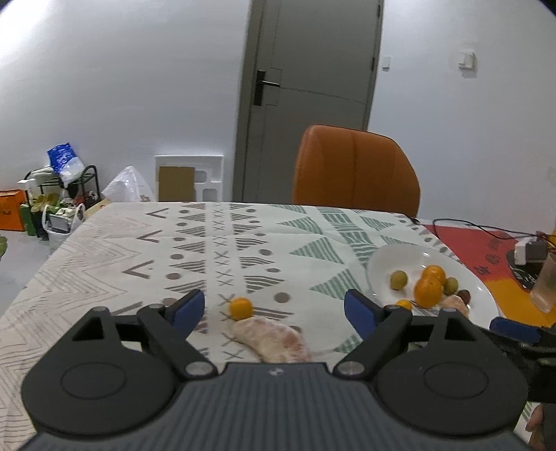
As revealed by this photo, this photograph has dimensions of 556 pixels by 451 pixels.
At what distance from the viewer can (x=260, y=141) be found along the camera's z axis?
63.04 inches

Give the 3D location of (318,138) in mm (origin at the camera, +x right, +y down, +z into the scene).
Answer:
(125, -274, 723)

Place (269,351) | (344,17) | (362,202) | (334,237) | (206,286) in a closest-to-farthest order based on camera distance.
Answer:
(269,351)
(206,286)
(334,237)
(362,202)
(344,17)

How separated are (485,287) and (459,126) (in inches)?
37.17

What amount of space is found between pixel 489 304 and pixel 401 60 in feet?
4.99

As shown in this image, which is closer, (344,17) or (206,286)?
(206,286)

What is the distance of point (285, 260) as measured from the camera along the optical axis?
35.8cm

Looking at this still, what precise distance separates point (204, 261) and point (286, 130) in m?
1.44

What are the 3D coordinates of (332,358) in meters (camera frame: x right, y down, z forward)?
(0.055, 0.124, 0.227)

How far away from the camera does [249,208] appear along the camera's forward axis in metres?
0.50

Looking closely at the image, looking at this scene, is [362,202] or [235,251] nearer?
[235,251]

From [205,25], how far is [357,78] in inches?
41.54

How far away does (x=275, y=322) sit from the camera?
0.24 metres

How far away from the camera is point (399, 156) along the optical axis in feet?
2.62

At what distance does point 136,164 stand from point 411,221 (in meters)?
1.65

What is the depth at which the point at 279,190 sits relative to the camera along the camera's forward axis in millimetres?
1776

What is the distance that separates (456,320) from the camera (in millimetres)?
78

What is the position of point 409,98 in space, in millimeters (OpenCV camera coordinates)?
(753, -751, 1174)

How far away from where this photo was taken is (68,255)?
0.972 ft

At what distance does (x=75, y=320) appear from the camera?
8.01 inches

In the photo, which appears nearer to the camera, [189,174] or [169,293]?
[169,293]

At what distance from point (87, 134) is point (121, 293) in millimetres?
1726

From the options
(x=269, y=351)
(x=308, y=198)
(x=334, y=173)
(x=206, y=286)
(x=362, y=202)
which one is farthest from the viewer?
(x=362, y=202)
